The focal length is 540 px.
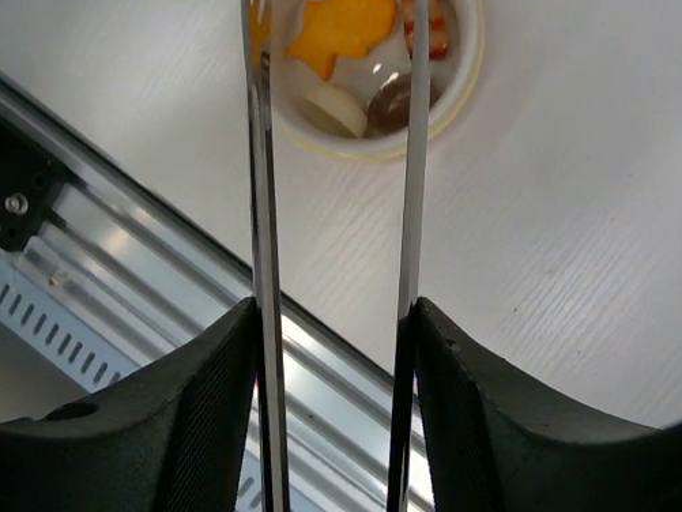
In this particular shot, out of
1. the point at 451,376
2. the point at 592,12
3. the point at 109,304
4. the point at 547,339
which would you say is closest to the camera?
the point at 451,376

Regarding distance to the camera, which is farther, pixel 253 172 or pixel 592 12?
pixel 253 172

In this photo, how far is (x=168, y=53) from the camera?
0.316 meters

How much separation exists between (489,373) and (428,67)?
8.06 inches

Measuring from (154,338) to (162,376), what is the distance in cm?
27.3

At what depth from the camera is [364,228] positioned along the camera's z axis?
0.310 meters

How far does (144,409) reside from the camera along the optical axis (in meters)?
0.075

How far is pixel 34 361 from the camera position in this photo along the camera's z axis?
0.370 metres

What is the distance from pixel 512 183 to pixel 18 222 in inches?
12.13

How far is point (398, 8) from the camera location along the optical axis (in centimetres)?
26.2

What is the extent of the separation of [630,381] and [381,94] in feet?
0.681

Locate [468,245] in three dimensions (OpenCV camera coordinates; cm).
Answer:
(7.2, -0.6, 29.9)

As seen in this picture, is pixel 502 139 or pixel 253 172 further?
pixel 253 172

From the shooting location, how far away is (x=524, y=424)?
0.227ft

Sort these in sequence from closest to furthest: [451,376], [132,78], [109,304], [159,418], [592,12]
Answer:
[159,418] < [451,376] < [592,12] < [132,78] < [109,304]

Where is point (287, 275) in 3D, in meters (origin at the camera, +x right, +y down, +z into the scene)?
(-0.032, 0.012, 0.324)

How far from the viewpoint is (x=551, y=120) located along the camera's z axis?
0.917 feet

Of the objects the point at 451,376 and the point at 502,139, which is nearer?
the point at 451,376

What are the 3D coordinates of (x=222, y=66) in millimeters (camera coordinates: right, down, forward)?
(-70, -112, 310)

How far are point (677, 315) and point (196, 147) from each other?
288 mm

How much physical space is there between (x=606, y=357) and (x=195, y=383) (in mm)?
270

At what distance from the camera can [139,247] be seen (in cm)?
33.9

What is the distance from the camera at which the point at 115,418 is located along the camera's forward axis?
0.230ft
